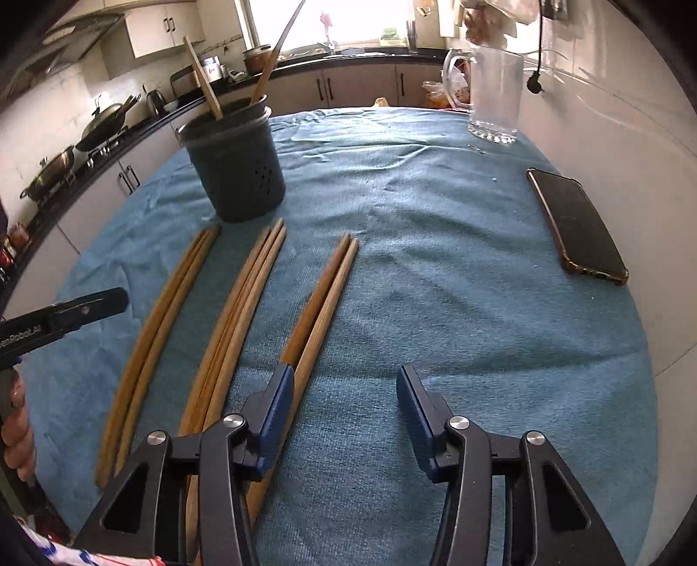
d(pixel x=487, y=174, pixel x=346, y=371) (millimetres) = 251
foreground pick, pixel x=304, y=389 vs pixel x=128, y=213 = pixel x=304, y=389
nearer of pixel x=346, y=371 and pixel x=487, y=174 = pixel x=346, y=371
